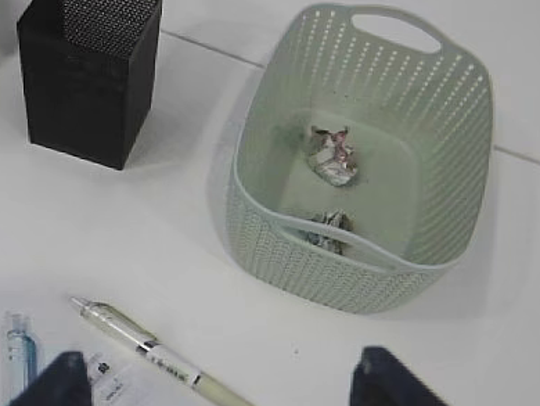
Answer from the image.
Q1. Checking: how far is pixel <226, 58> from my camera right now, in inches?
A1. Roughly 23.1 inches

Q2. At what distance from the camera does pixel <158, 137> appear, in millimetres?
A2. Roughly 520 millimetres

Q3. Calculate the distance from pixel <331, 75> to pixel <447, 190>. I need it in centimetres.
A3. Roughly 13.5 centimetres

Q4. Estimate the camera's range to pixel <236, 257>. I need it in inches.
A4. Roughly 18.2 inches

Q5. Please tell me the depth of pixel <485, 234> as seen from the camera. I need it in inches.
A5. Roughly 20.8 inches

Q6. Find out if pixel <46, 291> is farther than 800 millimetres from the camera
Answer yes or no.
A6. No

